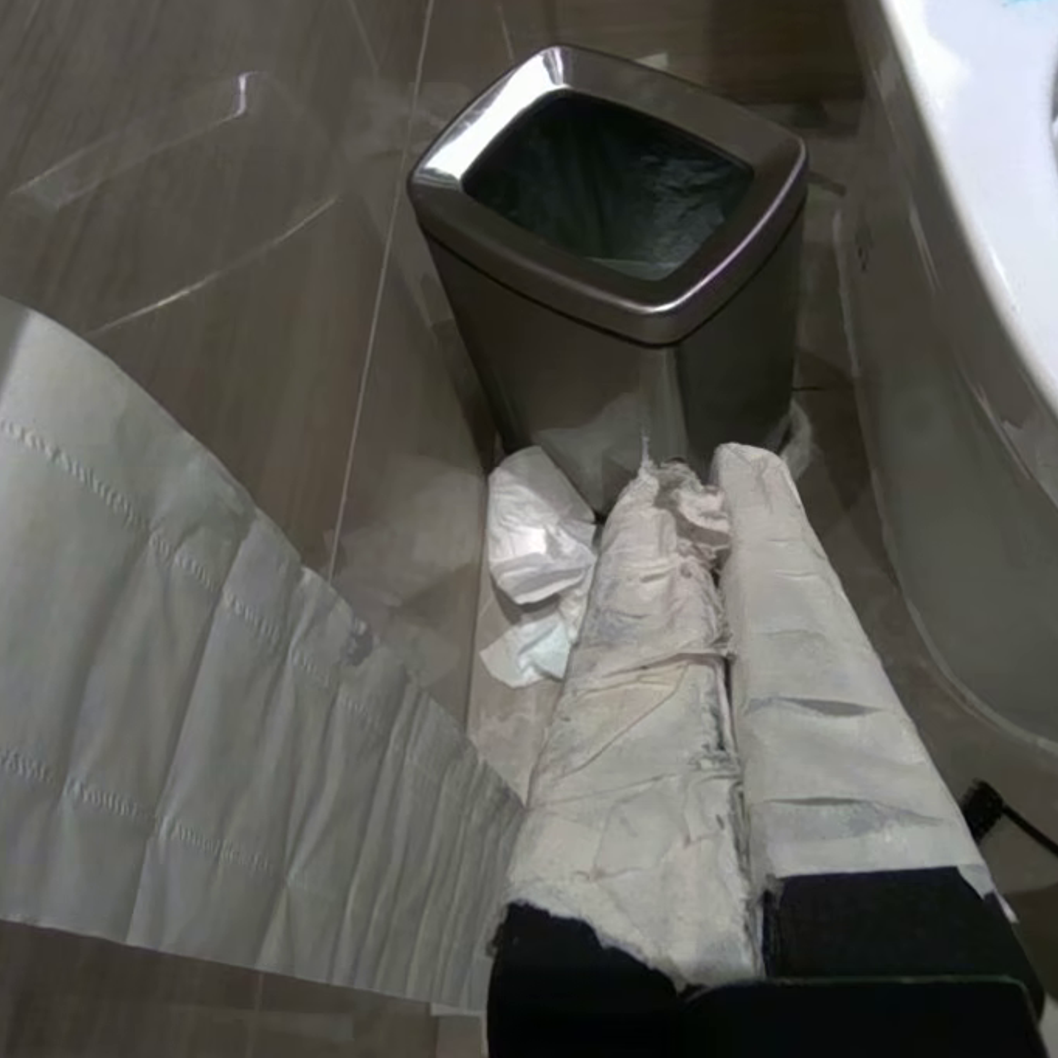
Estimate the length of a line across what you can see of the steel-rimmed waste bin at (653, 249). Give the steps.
Actual size ≈ 24.3 cm
Edges: (458, 321), (804, 194)
Size in pixels = √((804 - 458)² + (321 - 194)²) = 369 px
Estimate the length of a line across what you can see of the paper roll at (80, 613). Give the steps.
Actual size ≈ 10.3 cm
Edges: (31, 922), (120, 372)
Size in pixels = √((120 - 31)² + (922 - 372)²) = 557 px
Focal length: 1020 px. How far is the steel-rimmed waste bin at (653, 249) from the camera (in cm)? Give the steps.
Depth = focal length · actual size / size in pixels = 1020 · 24.3 / 369 = 67.2 cm
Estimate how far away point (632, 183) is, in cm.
71.2
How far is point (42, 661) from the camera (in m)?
0.179
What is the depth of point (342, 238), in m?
0.571
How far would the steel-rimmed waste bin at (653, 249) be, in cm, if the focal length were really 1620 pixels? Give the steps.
Depth = focal length · actual size / size in pixels = 1620 · 24.3 / 369 = 106.7 cm
